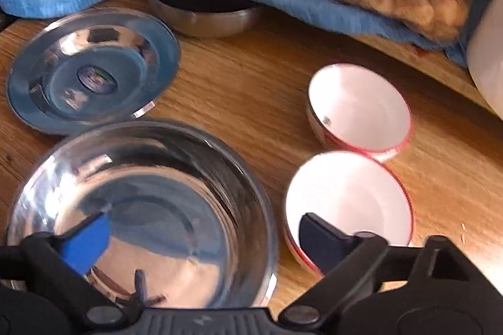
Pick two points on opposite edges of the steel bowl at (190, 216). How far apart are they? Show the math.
Real size ≈ 9.7 cm
Edge pixels: (139, 269), (156, 119)
Apparent size = √((156 - 139)² + (269 - 119)²) = 151 px
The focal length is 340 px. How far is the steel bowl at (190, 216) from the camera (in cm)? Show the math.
Distance = focal length · real size / apparent size = 340 · 9.7 / 151 = 21.8 cm
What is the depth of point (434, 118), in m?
0.277
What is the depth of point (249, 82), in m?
0.296
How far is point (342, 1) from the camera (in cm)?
25.1
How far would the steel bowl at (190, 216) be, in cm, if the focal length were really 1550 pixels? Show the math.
Distance = focal length · real size / apparent size = 1550 · 9.7 / 151 = 99.6 cm
